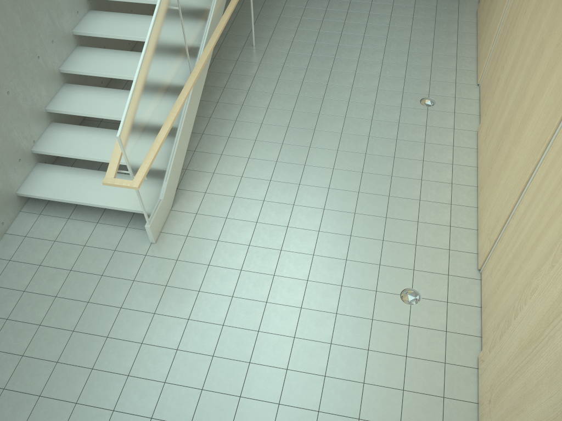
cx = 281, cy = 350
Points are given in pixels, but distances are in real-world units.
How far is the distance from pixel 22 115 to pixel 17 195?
78 centimetres

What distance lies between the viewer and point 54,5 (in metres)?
4.90

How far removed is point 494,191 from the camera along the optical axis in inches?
170

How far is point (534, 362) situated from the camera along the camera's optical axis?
282 centimetres

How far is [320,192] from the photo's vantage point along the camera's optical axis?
197 inches

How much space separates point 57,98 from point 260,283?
3.18 m

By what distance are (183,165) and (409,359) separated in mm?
3338

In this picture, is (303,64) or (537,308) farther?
(303,64)

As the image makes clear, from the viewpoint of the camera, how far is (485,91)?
557cm

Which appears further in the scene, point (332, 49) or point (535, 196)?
point (332, 49)

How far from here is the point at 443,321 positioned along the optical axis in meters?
4.14

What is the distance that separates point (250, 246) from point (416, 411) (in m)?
2.24

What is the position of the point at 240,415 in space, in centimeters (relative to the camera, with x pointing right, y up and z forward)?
(-32, -52, 371)

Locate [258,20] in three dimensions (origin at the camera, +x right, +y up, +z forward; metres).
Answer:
(-0.34, 4.87, 6.88)

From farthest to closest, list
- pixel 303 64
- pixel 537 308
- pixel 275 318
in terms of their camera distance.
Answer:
pixel 303 64
pixel 275 318
pixel 537 308

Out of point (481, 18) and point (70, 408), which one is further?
point (481, 18)

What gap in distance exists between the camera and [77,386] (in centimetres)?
386

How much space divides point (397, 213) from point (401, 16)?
13.5 feet

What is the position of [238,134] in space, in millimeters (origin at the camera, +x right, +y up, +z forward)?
(-504, 2560, 5524)

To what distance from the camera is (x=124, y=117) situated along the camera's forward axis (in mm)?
3715

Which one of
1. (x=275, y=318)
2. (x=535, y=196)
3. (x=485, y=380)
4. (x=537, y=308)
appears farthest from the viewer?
(x=275, y=318)

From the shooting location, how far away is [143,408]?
375cm

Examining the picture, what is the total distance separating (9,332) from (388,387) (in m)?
3.35
